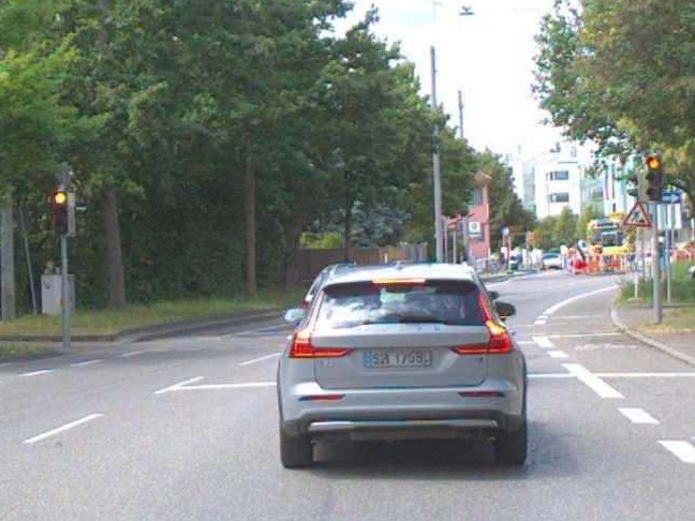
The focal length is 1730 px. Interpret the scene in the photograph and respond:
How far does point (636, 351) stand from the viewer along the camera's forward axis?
26603mm

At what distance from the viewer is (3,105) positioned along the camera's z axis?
103 feet

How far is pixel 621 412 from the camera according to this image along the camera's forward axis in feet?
56.4

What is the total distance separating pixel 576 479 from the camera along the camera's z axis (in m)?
12.2

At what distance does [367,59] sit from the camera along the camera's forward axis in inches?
2259

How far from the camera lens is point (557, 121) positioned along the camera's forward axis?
49.3 meters

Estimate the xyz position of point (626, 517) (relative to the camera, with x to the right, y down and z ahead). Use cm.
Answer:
(167, 146, 1036)

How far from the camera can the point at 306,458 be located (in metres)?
13.0

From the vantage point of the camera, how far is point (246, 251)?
219 feet

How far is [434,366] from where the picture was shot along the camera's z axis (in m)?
12.3

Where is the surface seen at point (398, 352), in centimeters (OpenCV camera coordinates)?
(36, 63, 1233)

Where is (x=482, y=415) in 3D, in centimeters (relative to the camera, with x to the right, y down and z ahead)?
(95, 104, 1222)
